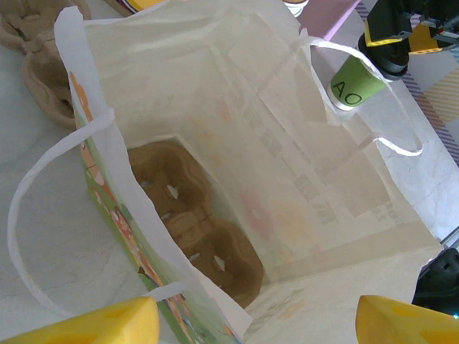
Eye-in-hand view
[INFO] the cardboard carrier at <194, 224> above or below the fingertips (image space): above
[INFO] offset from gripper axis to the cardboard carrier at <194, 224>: 6.7cm to the left; 11.5cm down
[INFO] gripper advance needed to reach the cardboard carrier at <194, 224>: 23.6cm
